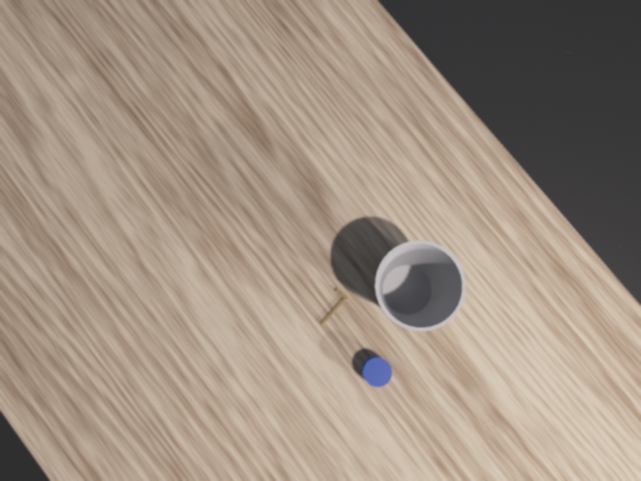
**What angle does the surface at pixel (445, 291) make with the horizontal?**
81 deg

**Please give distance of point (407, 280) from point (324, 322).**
9.2 cm

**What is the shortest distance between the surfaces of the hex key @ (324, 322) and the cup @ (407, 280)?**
3.1 cm

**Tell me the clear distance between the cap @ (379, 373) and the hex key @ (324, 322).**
5.3 cm

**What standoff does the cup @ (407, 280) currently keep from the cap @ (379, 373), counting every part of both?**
4.0 cm

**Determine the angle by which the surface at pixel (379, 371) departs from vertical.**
90 deg

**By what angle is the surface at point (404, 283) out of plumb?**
90 deg

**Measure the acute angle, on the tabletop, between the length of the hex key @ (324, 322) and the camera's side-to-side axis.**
48 deg

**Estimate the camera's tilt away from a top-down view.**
8 deg

